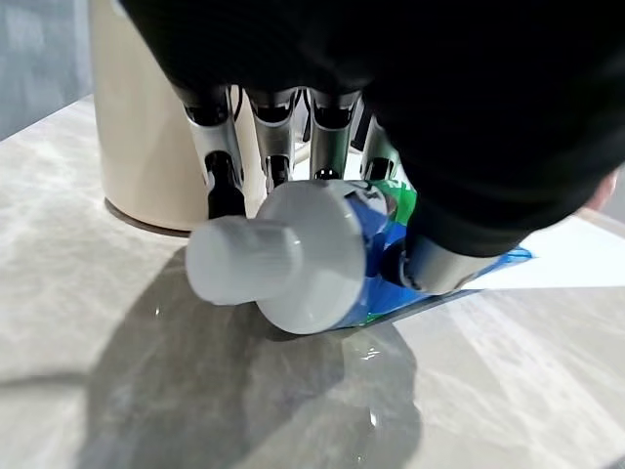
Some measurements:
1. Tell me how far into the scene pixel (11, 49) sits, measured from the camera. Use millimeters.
352 mm
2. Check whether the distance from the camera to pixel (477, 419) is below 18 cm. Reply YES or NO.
YES
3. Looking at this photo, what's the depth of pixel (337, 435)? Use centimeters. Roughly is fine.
12 cm
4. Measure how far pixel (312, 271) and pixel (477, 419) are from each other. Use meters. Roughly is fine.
0.11 m
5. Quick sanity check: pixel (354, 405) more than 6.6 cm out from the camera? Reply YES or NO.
YES
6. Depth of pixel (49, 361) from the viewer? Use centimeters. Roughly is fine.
12 cm
